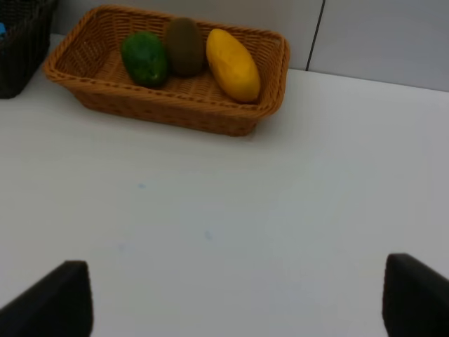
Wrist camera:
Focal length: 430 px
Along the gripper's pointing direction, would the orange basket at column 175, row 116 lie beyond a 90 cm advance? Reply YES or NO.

NO.

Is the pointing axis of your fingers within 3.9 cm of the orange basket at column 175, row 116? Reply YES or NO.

NO.

